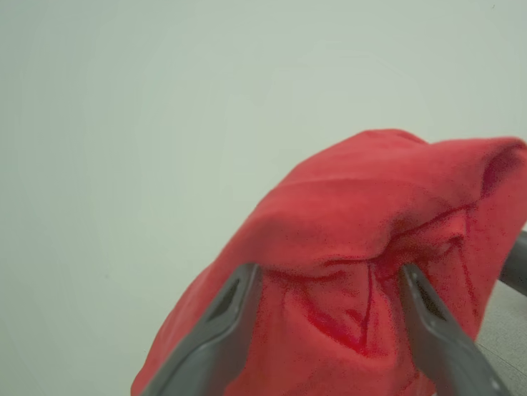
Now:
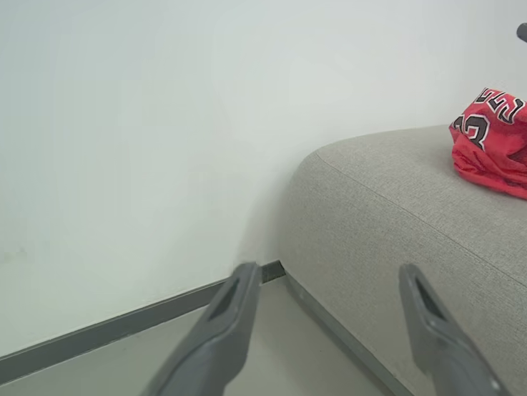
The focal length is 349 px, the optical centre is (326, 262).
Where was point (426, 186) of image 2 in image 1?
[522, 339]
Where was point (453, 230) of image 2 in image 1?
out of view
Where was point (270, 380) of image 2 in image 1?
out of view
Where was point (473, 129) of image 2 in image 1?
out of view
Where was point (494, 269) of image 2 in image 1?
out of view
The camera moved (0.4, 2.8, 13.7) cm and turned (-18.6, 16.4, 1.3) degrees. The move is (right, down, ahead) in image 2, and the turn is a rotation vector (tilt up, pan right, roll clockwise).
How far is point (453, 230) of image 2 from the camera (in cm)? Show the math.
Same point in image 1: out of view, so can't triangulate
Depth by eye ≈ 40.6 cm
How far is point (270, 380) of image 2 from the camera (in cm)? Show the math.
Same point in image 1: out of view, so can't triangulate
Depth by eye ≈ 57.5 cm
